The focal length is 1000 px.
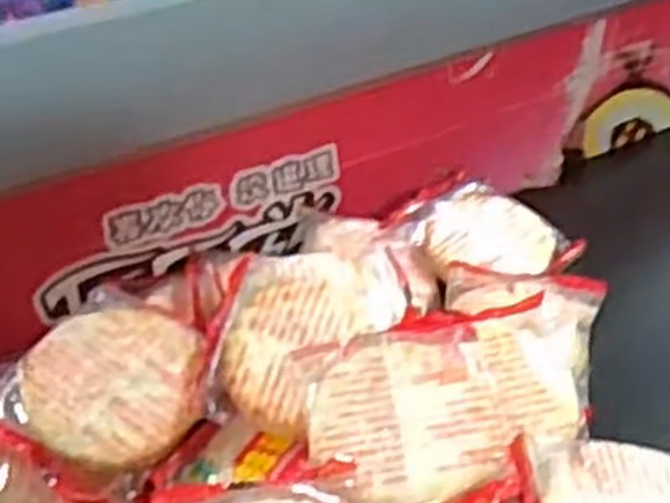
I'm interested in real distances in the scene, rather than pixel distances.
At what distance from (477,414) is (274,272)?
0.445ft

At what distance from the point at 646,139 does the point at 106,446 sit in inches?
18.47

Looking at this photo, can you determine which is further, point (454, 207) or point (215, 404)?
point (454, 207)

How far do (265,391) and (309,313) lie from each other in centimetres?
4.6

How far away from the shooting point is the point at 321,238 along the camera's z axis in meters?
0.578

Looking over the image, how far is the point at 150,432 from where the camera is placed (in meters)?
0.465

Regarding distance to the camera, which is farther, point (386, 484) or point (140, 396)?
point (140, 396)

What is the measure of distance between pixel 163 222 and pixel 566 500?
0.285 meters

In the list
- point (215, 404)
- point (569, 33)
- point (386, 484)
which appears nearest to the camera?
point (386, 484)

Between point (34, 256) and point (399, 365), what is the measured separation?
271 millimetres

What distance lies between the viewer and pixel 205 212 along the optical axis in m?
0.582

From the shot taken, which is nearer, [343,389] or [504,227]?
[343,389]

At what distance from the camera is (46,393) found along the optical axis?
0.471m

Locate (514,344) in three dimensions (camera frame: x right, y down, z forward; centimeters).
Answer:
(8.8, 4.5, 48.0)

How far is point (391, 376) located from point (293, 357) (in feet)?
0.168

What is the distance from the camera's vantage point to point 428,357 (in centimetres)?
45.1

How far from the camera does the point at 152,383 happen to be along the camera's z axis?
1.572ft

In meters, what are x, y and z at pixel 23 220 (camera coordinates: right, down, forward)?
(-0.182, -0.018, 0.621)

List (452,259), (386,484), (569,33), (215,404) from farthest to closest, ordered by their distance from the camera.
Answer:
(569,33)
(452,259)
(215,404)
(386,484)

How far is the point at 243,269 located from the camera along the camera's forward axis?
1.680 ft

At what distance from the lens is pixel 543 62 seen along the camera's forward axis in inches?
25.80

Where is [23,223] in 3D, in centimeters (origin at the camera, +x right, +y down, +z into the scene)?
(-18.2, -1.6, 62.1)

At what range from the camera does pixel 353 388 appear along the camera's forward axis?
1.463 feet
